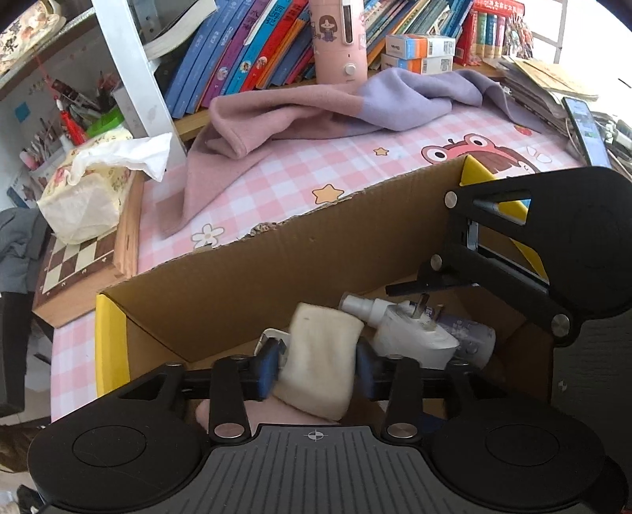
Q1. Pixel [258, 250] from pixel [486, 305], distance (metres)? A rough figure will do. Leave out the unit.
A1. 0.16

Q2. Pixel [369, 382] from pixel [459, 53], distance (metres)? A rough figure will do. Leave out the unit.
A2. 0.72

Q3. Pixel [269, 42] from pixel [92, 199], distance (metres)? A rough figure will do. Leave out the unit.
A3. 0.36

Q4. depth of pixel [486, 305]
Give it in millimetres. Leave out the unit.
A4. 191

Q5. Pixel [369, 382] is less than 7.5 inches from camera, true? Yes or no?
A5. yes

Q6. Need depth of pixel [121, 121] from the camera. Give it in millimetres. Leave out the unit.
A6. 359

